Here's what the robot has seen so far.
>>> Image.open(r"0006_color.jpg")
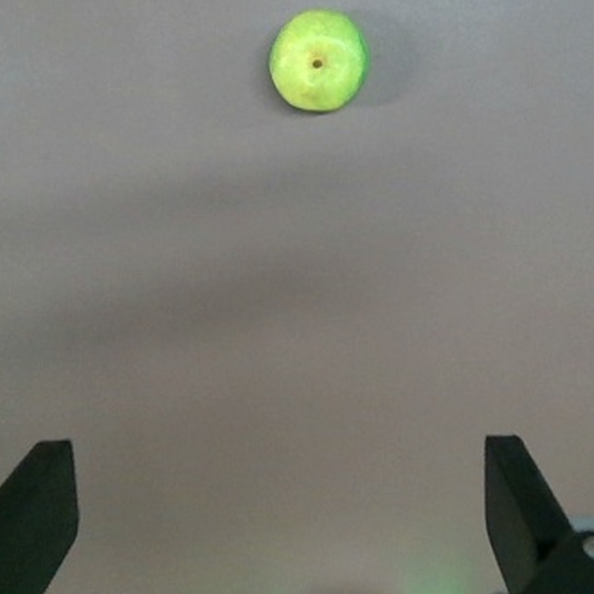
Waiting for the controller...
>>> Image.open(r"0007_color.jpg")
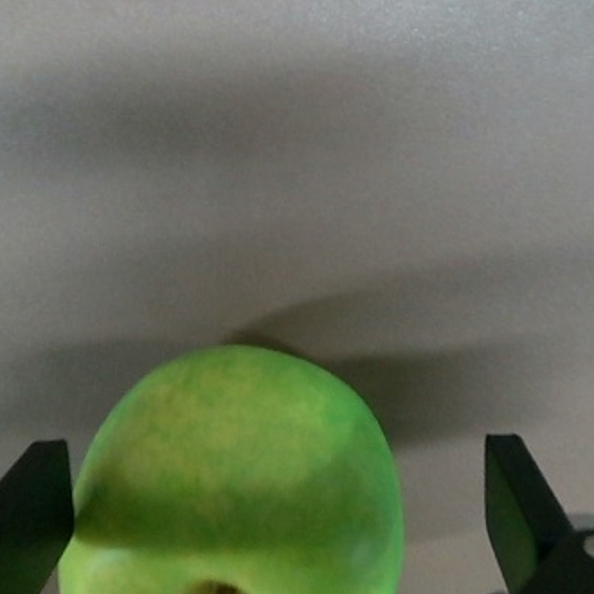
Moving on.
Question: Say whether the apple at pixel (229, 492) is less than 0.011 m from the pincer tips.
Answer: No

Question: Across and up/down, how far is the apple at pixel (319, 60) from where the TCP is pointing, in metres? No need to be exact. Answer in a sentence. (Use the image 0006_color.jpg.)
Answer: Pointing the fingers straight at the apple at pixel (319, 60) calls for a shift of 0.01 m right and 0.12 m up.

